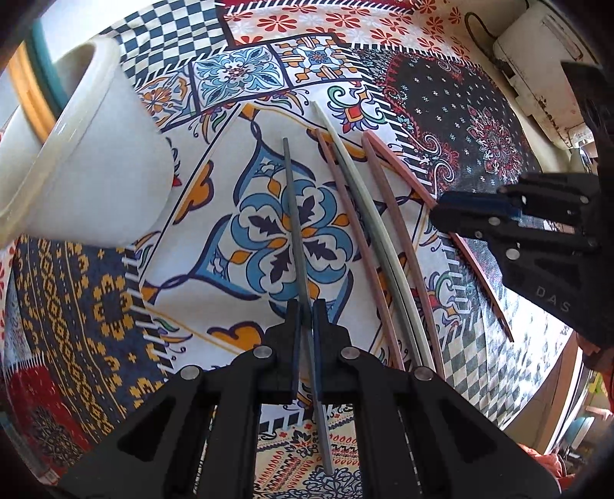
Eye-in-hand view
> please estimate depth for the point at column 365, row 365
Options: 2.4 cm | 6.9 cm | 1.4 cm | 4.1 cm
6.9 cm
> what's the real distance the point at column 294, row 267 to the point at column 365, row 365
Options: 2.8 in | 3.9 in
2.8 in
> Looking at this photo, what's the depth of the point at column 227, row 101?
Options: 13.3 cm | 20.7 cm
13.3 cm
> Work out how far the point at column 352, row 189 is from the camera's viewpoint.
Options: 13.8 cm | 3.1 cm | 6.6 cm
13.8 cm
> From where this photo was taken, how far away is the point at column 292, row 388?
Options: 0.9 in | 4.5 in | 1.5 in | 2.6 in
2.6 in
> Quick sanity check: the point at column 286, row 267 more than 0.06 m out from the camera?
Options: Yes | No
Yes
